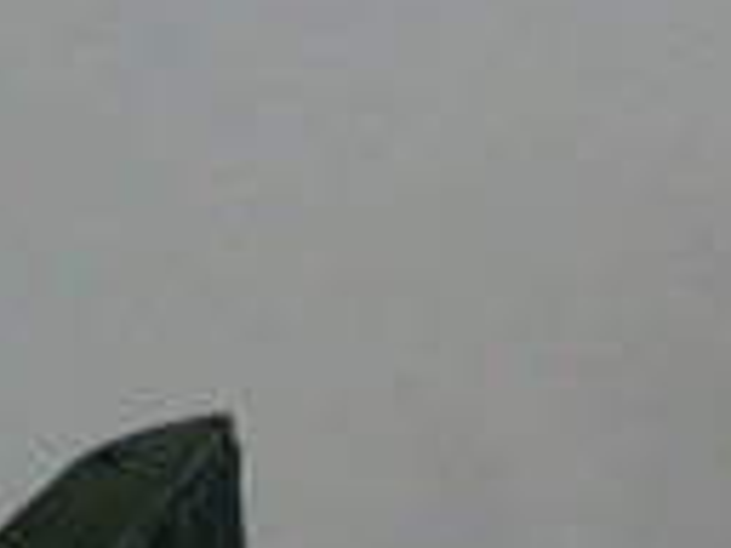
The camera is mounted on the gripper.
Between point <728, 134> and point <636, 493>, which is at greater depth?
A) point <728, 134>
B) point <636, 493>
A

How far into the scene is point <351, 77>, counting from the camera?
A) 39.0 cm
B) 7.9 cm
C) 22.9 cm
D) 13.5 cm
C

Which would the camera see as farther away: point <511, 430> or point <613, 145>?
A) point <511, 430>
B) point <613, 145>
B

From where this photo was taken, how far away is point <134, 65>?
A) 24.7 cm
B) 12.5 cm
A

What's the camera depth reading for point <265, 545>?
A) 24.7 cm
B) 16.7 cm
B

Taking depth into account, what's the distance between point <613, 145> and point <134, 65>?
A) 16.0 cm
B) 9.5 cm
B

